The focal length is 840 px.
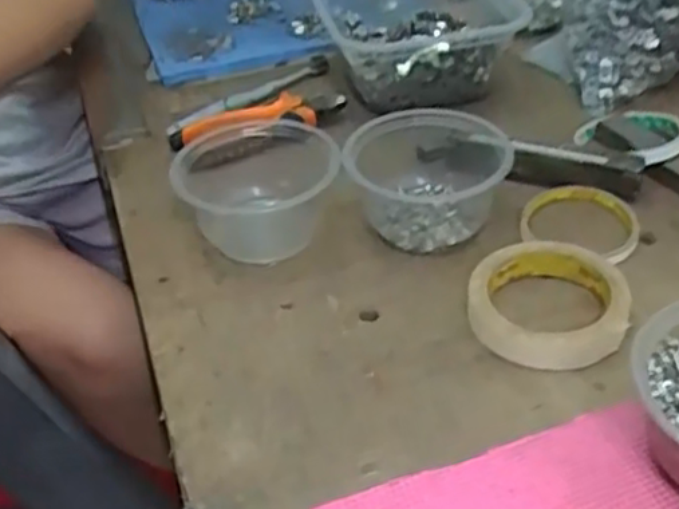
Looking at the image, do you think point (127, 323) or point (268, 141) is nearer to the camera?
point (268, 141)

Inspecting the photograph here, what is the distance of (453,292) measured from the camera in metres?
0.54

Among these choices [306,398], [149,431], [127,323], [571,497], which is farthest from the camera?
[149,431]

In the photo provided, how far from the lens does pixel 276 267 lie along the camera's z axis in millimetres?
586

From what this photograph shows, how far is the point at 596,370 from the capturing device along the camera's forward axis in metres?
0.50

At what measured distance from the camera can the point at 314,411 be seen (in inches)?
19.13

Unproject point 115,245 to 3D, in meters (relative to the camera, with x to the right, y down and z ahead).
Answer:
(-0.257, -0.010, 0.978)

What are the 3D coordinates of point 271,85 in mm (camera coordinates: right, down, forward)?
(-62, -155, 774)

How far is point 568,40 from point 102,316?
48.8 cm

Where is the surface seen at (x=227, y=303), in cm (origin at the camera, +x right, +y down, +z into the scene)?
(-7.6, 3.3, 56.9)

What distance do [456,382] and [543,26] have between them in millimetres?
502

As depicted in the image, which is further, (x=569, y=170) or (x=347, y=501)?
(x=569, y=170)

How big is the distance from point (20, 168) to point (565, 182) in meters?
0.58

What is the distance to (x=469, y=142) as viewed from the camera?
25.70 inches

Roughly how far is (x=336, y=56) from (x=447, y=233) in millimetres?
301

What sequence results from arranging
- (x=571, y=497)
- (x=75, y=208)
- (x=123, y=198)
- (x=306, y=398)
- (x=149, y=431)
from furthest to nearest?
(x=75, y=208), (x=149, y=431), (x=123, y=198), (x=306, y=398), (x=571, y=497)

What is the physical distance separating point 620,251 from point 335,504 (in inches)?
10.95

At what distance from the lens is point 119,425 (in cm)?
81.3

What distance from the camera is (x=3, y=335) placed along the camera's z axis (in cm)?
75.2

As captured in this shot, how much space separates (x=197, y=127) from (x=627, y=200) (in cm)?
33.8

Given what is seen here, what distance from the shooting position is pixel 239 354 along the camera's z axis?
51.8cm

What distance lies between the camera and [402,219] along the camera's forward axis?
23.84 inches

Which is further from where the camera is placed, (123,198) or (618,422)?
(123,198)
